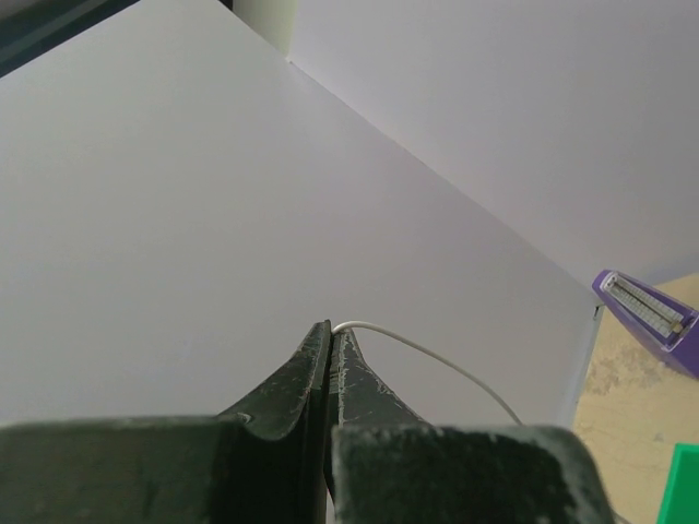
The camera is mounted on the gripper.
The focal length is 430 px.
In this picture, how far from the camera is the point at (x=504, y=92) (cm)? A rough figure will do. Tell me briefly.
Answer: Roughly 76 cm from the viewpoint.
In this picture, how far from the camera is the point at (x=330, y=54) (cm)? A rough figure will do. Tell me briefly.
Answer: Roughly 89 cm from the viewpoint.
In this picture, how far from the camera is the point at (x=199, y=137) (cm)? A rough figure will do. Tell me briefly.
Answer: Roughly 81 cm from the viewpoint.
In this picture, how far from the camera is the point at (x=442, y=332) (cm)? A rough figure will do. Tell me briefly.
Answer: Roughly 84 cm from the viewpoint.
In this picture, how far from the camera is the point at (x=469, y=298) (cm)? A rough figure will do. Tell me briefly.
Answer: Roughly 89 cm from the viewpoint.
